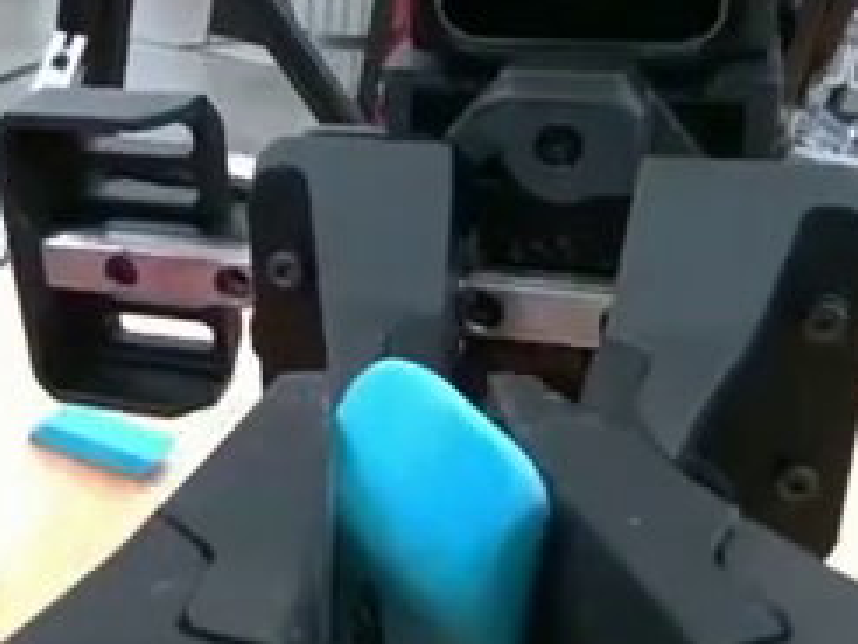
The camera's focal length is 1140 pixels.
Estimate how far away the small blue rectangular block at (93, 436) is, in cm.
47.0
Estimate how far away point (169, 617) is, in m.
0.061
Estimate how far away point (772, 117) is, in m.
0.163
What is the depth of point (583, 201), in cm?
16.0
